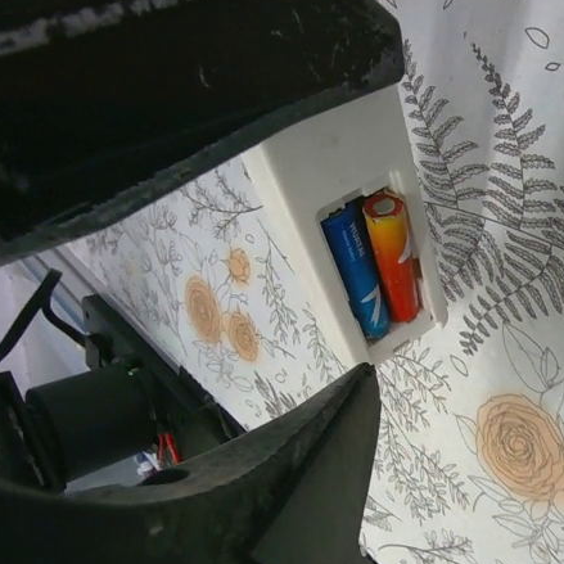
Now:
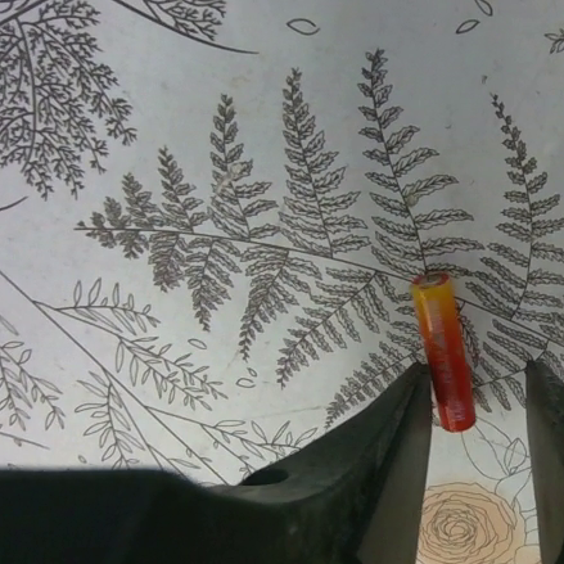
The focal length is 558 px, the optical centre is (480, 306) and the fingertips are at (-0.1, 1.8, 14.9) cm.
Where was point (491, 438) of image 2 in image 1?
[527, 348]
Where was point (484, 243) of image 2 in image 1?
[489, 164]
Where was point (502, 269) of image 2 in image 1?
[505, 184]
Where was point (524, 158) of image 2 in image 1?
[501, 86]
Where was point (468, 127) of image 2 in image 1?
[461, 75]
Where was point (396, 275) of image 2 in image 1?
[440, 204]
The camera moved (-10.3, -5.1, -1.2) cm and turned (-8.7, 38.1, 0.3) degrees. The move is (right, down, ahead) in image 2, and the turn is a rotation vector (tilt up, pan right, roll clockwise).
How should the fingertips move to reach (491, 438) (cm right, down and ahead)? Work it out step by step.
Same point in image 1: (527, 348)
Lens distortion: small
With the camera's turn undone = (527, 348) rotated by (8.7, -38.1, -0.3) degrees = (113, 260)
Parallax in x = 113 - 491 = -378 px
Pixels from centre = 113 - 480 = -367 px
Depth = (focal length * move right - pixels from centre * move ahead) / parallax = (558 * (-10.3) - (-367) * (-1.2)) / (-378) = (-5747.4 - 440.4) / (-378) = -6187.8 / (-378) = 16.4 cm
Right of the camera = (x - centre x) * depth / focal length = (491 - 480) * 16.4 / 558 = 0.3 cm
Down from the camera = (y - centre y) * depth / focal length = (438 - 306) * 16.4 / 558 = 3.9 cm
Offset = (right, down, depth) - fingertips = (0.3, 3.9, 16.4) - (-0.1, 1.8, 14.9) = (0.4, 2.1, 1.5) cm
Between the fingers? no
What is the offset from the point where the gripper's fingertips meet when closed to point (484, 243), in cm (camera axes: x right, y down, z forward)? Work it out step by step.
Same point in image 1: (489, 164)
Lens distortion: small
With the camera's turn undone = (489, 164) rotated by (8.7, -38.1, -0.3) degrees = (40, 15)
Parallax in x = 40 - 484 = -444 px
Pixels from centre = 40 - 480 = -440 px
Depth = (focal length * move right - pixels from centre * move ahead) / parallax = (558 * (-10.3) - (-440) * (-1.2)) / (-444) = (-5747.4 - 528) / (-444) = -6275.4 / (-444) = 14.1 cm
Right of the camera = (x - centre x) * depth / focal length = (484 - 480) * 14.1 / 558 = 0.1 cm
Down from the camera = (y - centre y) * depth / focal length = (243 - 306) * 14.1 / 558 = -1.6 cm
Offset = (right, down, depth) - fingertips = (0.1, -1.6, 14.1) - (-0.1, 1.8, 14.9) = (0.2, -3.4, -0.8) cm
Between the fingers? no
